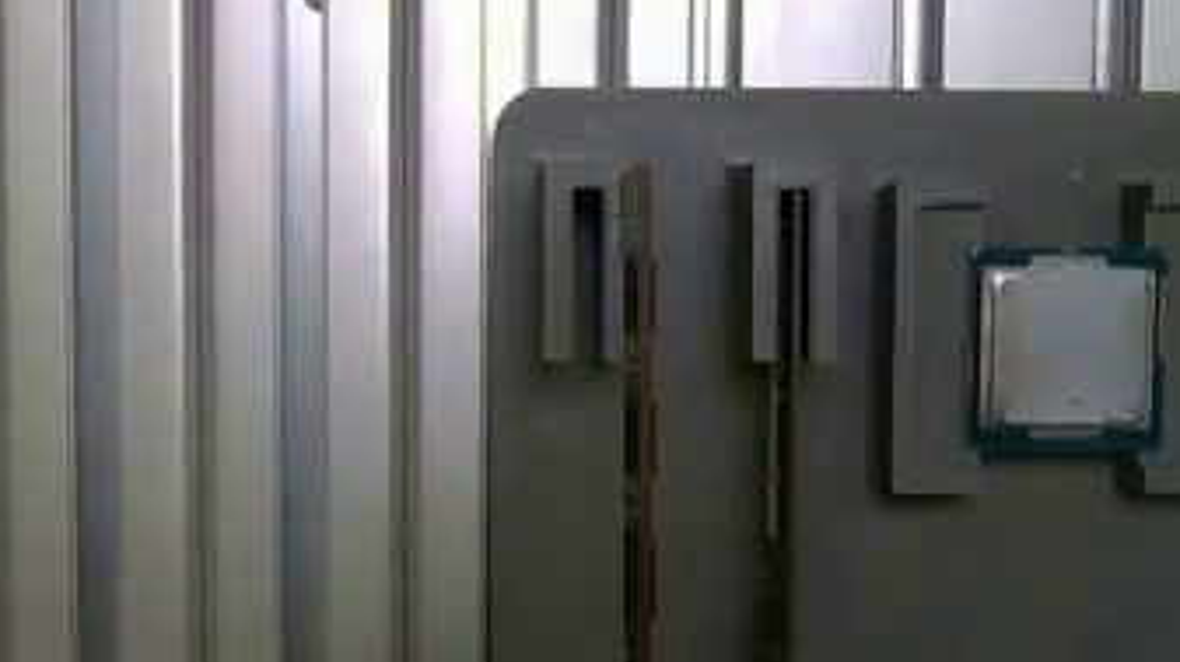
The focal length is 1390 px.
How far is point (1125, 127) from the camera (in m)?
0.255
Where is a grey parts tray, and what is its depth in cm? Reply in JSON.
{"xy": [1045, 649], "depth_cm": 26.1}
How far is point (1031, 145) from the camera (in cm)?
25.5
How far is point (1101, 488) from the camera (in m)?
0.259
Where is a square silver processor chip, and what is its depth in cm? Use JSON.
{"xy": [1069, 316], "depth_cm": 24.6}
